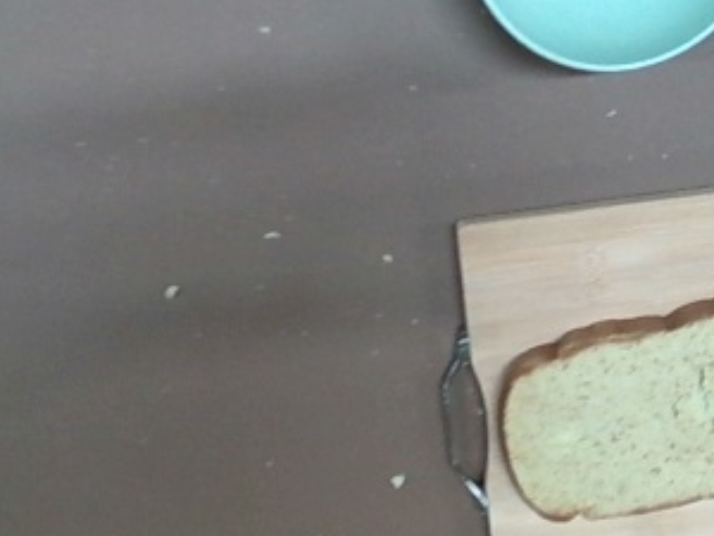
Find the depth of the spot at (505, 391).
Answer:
0.50 metres.
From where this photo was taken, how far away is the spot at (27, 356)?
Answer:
0.54 metres.
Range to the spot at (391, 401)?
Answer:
0.53 metres.
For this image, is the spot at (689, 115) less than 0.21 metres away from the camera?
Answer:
No.
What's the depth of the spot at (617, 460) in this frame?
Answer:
0.51 metres.
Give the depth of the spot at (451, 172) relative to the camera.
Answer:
0.49 metres.
